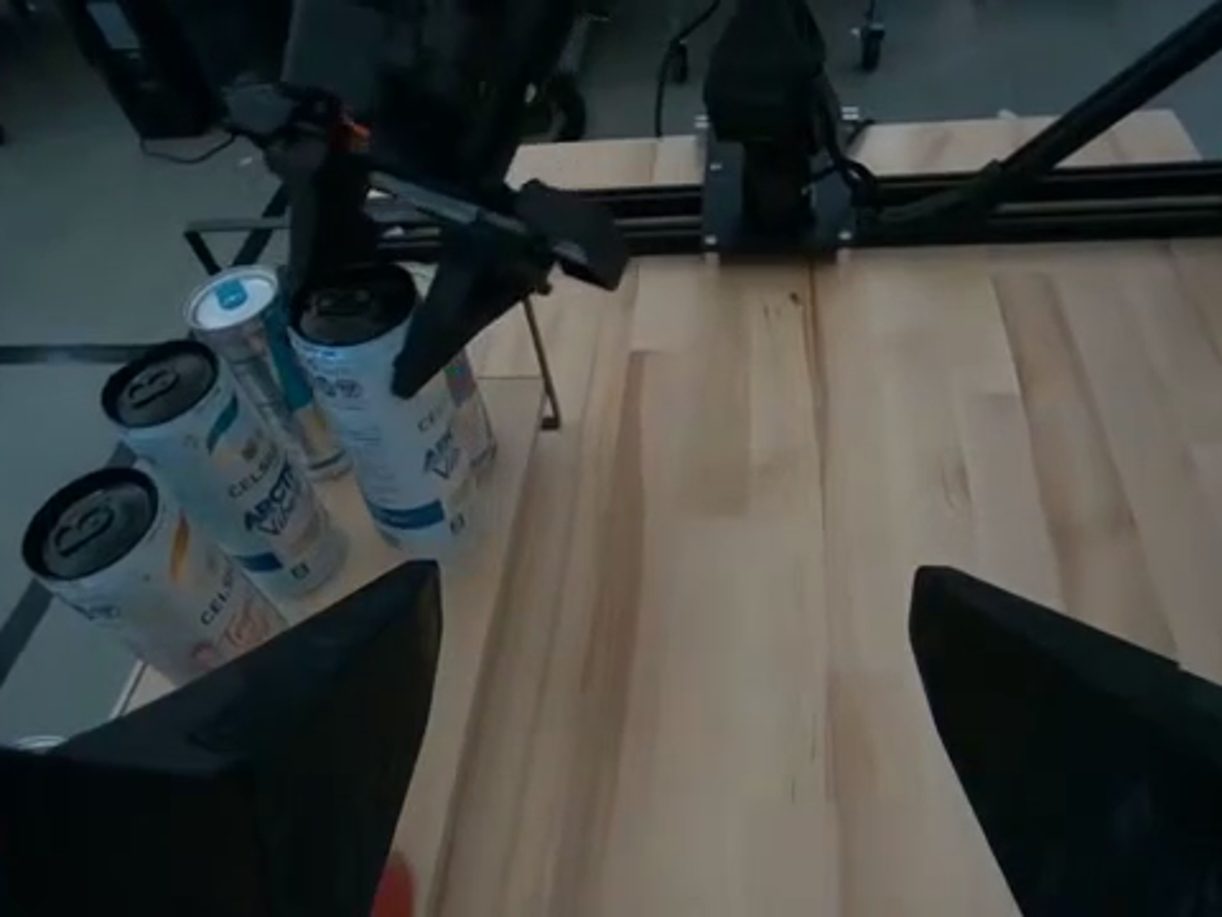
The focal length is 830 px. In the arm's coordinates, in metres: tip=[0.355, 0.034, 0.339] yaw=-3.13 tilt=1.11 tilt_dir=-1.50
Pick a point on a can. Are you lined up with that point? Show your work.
Can: pixel (118, 551)
Going straight down, the gripper lands: below the image
Offset right in the image ≈ -0.225 m
Offset up in the image ≈ 0.134 m
Image right, in the arm's axes = (cos(yaw), sin(yaw)) = (cos(-3.13), sin(-3.13)) = (-1.000, -0.012)
Image up, in the arm's axes = (-sin(yaw), cos(yaw)) = (0.012, -1.000)
Move = offset right * image right + offset up * image up = -0.225 * (-1.000, -0.012) + 0.134 * (0.012, -1.000) = (0.227, -0.131) m
Target = tip + move = (0.355, 0.034) + (0.227, -0.131) = (0.582, -0.097) m
Length of the move = sqrt(0.227^2 + (-0.131)^2) = 0.262 m
Lined up (within 0.02 m)? 0.262 >= 0.02, so no
